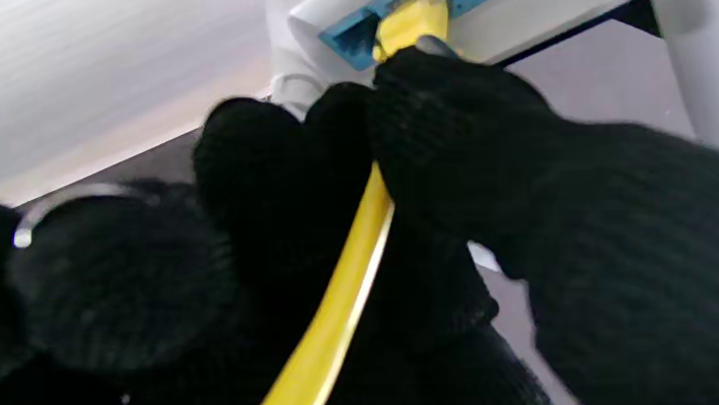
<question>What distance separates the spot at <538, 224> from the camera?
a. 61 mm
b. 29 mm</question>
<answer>a.</answer>
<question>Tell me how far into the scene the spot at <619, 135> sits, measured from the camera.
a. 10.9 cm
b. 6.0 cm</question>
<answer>b.</answer>
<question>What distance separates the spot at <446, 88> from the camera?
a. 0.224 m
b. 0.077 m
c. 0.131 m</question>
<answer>b.</answer>
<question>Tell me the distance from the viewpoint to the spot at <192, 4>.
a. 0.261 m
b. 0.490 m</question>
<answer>a.</answer>
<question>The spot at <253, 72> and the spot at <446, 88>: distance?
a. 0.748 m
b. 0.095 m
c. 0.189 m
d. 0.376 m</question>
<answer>d.</answer>
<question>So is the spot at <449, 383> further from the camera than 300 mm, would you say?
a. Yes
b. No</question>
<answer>b.</answer>
